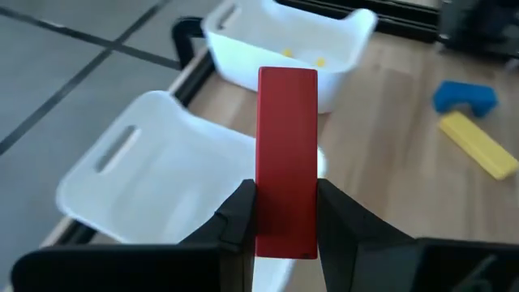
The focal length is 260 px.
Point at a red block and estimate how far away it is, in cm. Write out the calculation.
Location: (287, 86)
Opposite edges: (286, 68), (286, 257)
Apparent size = 257 − 68 = 189 px
True size ≈ 7.4 cm
Depth = focal length × true size / apparent size = 260 × 7.4 / 189 = 10.2 cm
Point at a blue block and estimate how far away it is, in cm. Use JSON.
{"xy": [455, 93], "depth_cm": 33.5}
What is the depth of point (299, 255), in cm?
9.7
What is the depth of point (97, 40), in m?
1.880
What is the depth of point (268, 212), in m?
0.099
